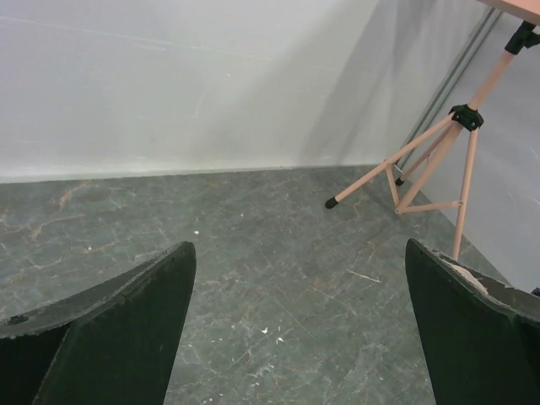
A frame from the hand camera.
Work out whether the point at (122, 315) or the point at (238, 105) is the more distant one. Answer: the point at (238, 105)
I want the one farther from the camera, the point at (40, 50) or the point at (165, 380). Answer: the point at (40, 50)
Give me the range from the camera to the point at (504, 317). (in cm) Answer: 7.2 cm
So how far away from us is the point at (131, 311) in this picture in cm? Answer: 9.7 cm
